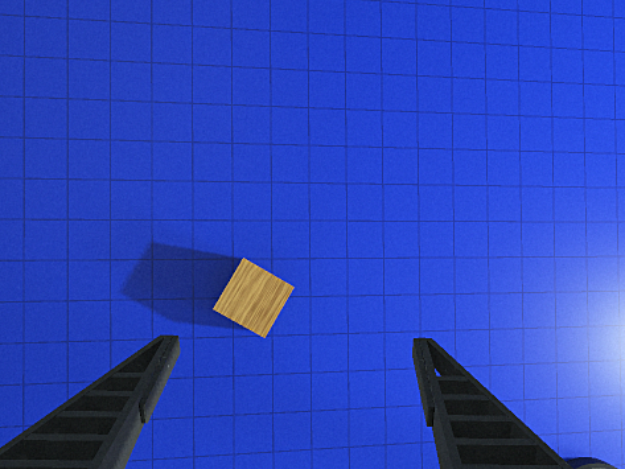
Prompt: Checking: how far is the block at (254, 297) from point (291, 340), in mm?
Response: 63 mm

Prompt: From the camera, how far is the block at (254, 297), in mm?
Response: 423 mm

Prompt: Tell me the distance from the viewpoint to point (0, 259). (Unit: mm)
Response: 443 mm

Prompt: Where along the depth axis is point (304, 287), counting from the camera, in mm?
Response: 470 mm

